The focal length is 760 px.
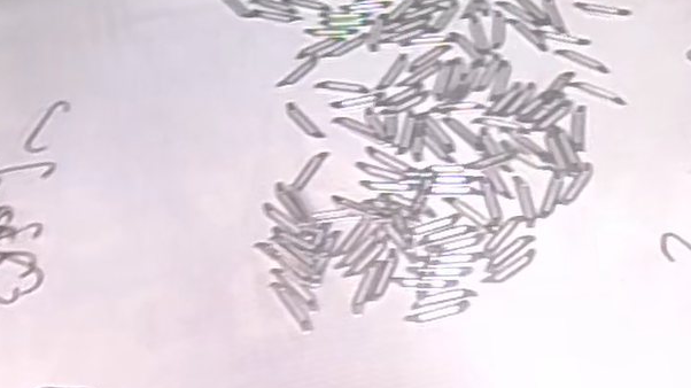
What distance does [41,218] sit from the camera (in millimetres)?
427

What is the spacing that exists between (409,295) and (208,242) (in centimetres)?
11.4

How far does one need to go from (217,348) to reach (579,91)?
259mm

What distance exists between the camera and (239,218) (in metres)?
0.424

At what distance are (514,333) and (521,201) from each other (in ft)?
0.254

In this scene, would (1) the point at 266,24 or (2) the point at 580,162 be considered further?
(1) the point at 266,24

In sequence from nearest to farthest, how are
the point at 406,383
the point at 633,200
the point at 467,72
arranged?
the point at 406,383 < the point at 633,200 < the point at 467,72

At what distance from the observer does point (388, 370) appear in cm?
38.0

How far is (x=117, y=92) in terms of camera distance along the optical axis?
47.1 centimetres

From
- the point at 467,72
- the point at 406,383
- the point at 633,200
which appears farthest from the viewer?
the point at 467,72

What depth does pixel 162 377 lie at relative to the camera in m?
0.379

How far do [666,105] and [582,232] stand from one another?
0.103 meters

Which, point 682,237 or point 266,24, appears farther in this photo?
point 266,24

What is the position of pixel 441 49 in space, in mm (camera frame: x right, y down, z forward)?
(60, -91, 480)

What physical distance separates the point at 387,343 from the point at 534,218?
10.8cm

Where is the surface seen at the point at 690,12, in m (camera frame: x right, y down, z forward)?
(0.217, -0.114, 0.484)

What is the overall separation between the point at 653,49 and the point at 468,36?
0.112 m

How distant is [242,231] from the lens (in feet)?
1.373

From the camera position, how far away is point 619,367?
37.6cm

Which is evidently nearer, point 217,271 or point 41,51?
point 217,271

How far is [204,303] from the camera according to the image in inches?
15.71

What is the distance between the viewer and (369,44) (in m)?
0.485

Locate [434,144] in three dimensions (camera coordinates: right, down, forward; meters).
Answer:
(0.052, -0.029, 0.445)
